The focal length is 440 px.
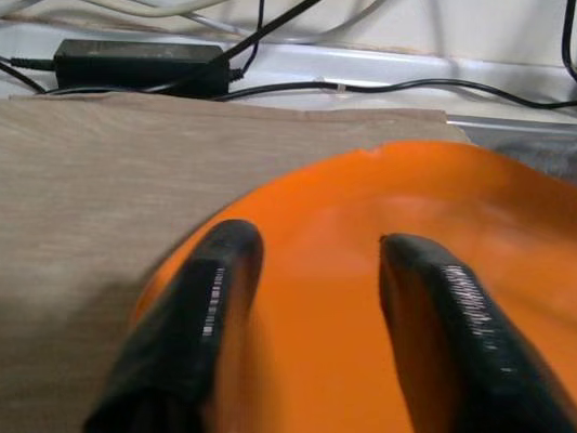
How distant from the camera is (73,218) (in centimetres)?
21.0

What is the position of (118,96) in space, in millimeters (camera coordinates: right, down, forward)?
(-126, -88, 316)

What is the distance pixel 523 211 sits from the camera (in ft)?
0.75

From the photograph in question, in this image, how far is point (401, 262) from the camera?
0.282ft

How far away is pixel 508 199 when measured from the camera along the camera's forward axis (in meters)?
0.23

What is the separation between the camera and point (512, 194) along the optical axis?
0.23 m

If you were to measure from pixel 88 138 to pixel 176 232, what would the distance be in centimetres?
11.2

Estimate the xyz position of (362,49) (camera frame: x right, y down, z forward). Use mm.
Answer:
(73, -168, 435)

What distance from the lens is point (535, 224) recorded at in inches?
8.78

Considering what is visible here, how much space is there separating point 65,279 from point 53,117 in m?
0.15

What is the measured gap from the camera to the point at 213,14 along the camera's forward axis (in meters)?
0.38

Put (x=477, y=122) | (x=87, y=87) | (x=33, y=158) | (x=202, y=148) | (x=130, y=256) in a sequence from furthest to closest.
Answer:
1. (x=477, y=122)
2. (x=87, y=87)
3. (x=202, y=148)
4. (x=33, y=158)
5. (x=130, y=256)

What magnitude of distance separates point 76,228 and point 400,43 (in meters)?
0.36

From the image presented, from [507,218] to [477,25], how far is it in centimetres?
29.4

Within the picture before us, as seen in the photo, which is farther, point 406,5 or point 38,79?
point 406,5

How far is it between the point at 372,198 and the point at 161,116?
16.9 cm

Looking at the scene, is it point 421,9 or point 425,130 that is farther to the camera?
point 421,9

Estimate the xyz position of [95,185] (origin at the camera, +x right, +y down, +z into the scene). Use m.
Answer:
(-0.106, -0.017, 0.235)

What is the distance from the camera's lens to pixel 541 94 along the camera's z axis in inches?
18.36

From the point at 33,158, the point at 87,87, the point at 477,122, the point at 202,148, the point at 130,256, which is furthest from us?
the point at 477,122

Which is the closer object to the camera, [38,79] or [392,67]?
[38,79]

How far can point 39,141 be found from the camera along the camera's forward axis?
0.26 meters

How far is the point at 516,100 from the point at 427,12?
13.1cm
